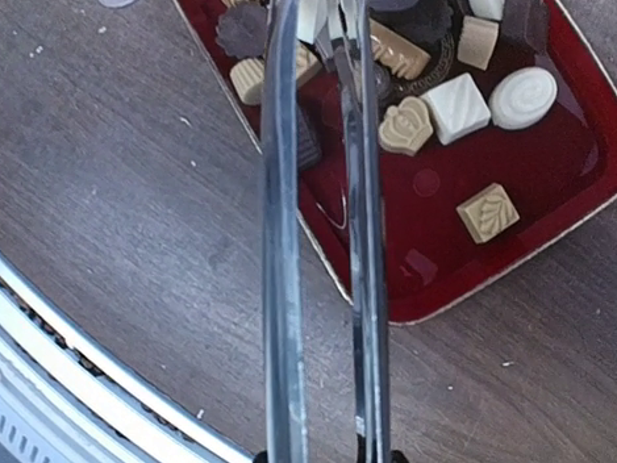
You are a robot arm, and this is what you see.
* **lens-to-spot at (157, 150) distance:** 23 centimetres
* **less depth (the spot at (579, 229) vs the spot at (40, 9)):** the spot at (579, 229)
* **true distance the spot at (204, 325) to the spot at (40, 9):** 23 centimetres
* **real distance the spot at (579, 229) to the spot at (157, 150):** 23 centimetres
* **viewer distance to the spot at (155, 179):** 23 centimetres
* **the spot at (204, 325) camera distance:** 23 centimetres
